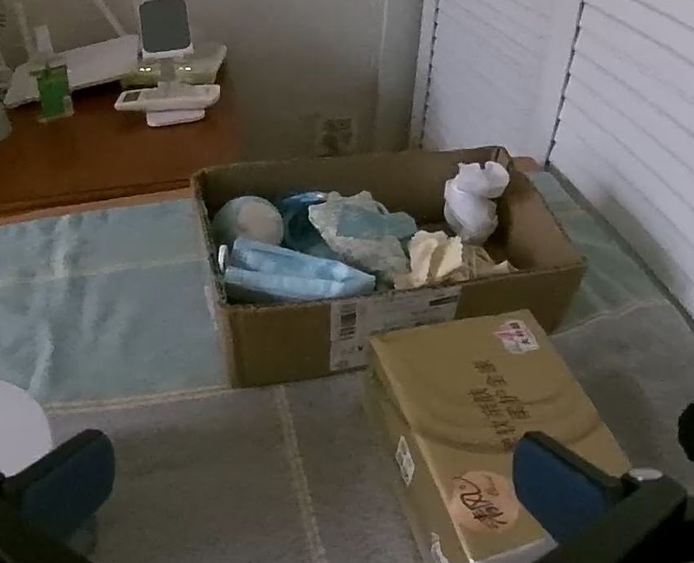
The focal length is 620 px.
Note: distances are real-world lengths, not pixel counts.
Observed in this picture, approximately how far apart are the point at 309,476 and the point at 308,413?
0.139ft

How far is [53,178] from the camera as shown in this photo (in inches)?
24.76

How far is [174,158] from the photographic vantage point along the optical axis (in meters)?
0.671

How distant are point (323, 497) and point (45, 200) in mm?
475

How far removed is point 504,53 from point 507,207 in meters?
0.382

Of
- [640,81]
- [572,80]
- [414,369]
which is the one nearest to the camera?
[414,369]

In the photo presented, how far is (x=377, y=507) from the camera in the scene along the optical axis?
0.298m

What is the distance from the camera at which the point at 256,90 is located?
1.015 meters

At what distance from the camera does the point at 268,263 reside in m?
0.339

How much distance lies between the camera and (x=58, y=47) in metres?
0.854

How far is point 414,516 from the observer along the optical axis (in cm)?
27.6

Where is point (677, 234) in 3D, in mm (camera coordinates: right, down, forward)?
(266, -38, 442)

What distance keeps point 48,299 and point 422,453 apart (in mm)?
288

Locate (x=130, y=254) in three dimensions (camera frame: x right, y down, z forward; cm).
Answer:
(-16.2, -2.0, 44.1)

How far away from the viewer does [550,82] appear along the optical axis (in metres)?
0.580

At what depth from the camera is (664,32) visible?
41.3 cm

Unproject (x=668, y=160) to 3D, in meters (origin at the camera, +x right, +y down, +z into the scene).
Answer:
(0.261, -0.098, 0.441)

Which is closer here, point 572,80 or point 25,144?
point 572,80

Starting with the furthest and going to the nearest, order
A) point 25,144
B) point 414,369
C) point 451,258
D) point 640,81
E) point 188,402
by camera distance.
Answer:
point 25,144, point 640,81, point 451,258, point 188,402, point 414,369

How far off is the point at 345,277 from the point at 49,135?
1.851ft

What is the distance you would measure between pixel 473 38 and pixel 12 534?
862 millimetres

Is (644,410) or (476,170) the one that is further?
(476,170)

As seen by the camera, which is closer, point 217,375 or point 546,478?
point 546,478
